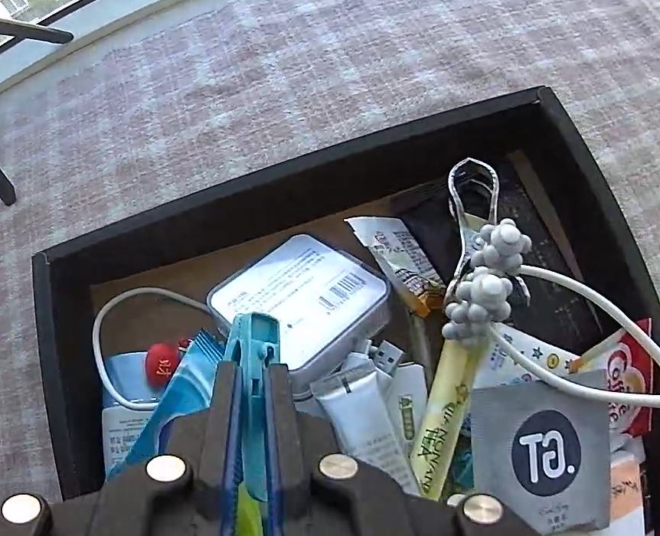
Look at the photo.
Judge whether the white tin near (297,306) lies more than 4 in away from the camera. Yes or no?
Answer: Yes.
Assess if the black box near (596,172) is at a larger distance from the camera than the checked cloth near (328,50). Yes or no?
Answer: No.
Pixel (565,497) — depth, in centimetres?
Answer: Roughly 16.8 cm.
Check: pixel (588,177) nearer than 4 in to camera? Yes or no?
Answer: No.
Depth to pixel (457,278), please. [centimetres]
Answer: Roughly 21.3 cm.
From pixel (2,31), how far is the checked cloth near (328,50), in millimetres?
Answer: Roughly 254 mm.
